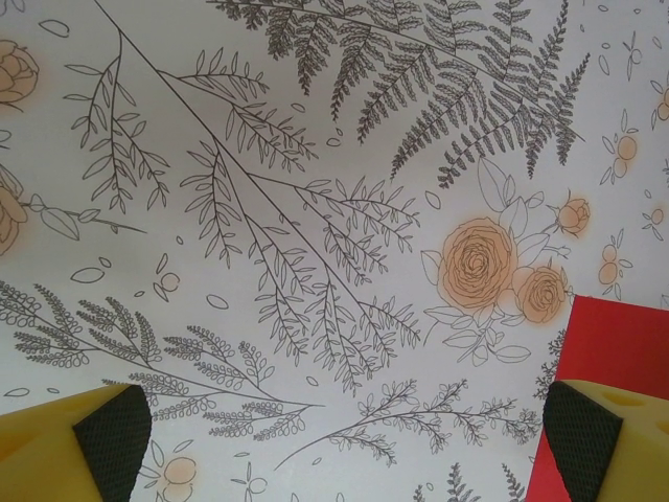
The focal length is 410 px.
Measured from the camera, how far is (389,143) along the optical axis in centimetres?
15.3

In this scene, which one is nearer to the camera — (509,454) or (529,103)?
(529,103)

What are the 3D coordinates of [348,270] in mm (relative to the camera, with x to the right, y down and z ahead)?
(4, 7, 154)

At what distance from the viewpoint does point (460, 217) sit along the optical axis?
168 millimetres

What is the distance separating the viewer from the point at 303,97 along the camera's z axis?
0.139m

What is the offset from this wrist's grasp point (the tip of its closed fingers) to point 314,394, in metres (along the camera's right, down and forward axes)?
(-0.011, 0.020, 0.062)

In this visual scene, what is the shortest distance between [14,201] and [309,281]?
0.304 ft

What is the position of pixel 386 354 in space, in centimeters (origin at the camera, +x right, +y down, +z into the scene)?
(1.9, 4.1, 16.4)

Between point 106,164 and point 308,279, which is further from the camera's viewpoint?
point 308,279

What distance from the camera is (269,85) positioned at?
0.443 ft

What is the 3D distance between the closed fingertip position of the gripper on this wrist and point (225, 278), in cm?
6.5

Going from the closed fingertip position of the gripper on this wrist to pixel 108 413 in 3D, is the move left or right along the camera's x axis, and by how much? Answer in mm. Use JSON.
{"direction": "left", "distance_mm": 47}

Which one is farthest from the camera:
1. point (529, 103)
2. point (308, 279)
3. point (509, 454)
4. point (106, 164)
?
point (509, 454)

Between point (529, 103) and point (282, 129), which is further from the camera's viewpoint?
point (529, 103)

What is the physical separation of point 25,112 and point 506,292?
0.609 ft

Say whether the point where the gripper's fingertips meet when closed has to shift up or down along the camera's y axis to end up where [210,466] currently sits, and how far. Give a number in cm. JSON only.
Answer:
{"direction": "down", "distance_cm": 4.3}

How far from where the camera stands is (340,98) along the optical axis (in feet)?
0.472

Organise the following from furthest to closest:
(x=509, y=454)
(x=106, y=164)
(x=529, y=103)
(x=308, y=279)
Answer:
(x=509, y=454) → (x=529, y=103) → (x=308, y=279) → (x=106, y=164)

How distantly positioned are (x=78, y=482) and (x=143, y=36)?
11.7 cm

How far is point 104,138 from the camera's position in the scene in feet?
0.397

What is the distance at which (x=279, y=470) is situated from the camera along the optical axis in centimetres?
15.5

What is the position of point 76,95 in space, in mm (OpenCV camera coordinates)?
(-76, -45, 117)

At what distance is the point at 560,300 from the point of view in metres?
0.193

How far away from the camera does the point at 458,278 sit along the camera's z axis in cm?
17.1

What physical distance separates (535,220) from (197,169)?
14.4 cm

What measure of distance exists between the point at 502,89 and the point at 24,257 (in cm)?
18.0

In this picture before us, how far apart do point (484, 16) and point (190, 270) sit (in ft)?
0.484
